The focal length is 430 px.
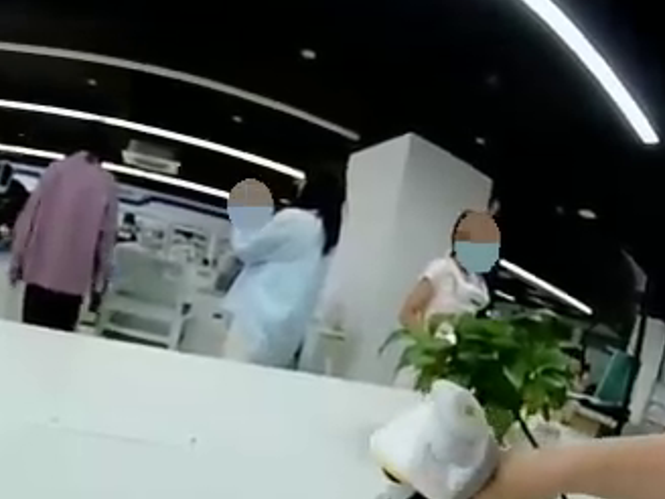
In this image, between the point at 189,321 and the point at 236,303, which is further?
the point at 189,321

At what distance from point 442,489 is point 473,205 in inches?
121.61

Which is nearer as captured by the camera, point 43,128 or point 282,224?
point 282,224

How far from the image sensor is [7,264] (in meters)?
1.856

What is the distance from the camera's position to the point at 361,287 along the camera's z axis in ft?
9.708

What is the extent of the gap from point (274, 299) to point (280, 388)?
756mm

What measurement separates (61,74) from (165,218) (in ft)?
6.282

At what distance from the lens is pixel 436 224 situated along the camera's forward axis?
3.008m

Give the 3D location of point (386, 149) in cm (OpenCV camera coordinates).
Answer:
(41.5, -76.0, 317.0)

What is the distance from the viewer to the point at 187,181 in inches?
168.03

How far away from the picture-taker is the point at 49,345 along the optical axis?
0.752 meters

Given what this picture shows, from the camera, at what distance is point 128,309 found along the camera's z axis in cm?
214.2

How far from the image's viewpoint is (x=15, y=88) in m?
2.893

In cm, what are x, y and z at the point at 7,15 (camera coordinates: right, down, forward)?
(-193.6, -165.8, 186.2)

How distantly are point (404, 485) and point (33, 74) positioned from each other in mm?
3800

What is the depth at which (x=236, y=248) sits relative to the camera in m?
1.681

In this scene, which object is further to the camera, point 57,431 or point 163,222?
point 163,222
